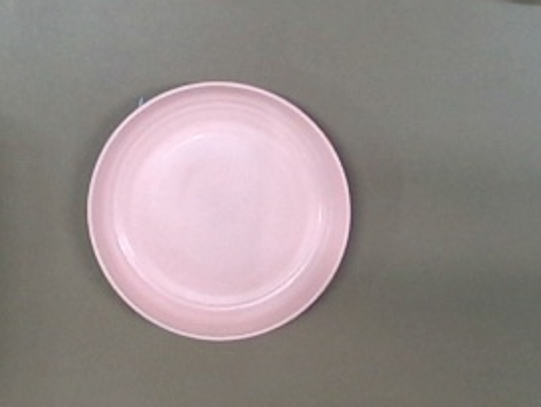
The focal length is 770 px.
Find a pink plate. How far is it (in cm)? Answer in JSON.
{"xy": [220, 209], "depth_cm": 60.4}
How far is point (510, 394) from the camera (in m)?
0.612
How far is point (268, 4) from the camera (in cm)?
57.9
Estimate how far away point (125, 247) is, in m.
0.606
